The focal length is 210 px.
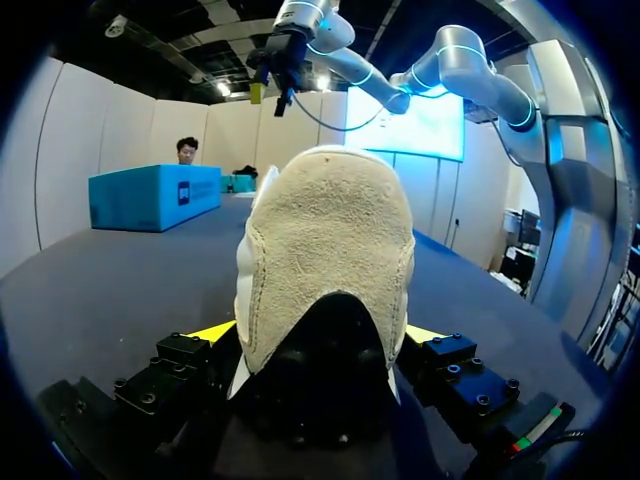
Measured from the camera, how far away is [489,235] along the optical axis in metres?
2.049

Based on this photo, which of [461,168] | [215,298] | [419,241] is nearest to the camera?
[215,298]

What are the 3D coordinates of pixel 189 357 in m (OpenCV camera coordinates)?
(-0.045, 0.040, 0.057)

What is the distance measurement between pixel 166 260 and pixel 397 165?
2193mm

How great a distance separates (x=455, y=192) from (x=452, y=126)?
3.358 feet

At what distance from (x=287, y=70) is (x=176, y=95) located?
503.8 cm

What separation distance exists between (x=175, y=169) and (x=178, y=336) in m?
0.448

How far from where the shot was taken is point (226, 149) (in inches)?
90.86

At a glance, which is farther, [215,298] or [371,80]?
[371,80]

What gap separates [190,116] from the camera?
2002 millimetres

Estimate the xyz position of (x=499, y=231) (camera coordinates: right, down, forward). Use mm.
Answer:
(2374, -173, 2009)

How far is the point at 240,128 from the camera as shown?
7.261 ft

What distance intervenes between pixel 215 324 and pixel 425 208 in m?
2.326

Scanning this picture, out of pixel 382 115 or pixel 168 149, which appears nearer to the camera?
pixel 382 115

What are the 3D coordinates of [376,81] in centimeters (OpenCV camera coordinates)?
(18.9, -53.0, 51.7)

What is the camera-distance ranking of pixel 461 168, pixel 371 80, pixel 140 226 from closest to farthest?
pixel 140 226, pixel 371 80, pixel 461 168

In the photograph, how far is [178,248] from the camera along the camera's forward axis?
11.18 inches

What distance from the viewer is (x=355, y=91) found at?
153.6 cm

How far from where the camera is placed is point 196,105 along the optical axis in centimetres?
200.9

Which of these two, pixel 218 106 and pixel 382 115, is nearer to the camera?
pixel 382 115

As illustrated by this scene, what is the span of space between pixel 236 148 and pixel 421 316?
2.691 m

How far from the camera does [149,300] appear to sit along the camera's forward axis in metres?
0.153

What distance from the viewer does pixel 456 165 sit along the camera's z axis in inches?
75.09
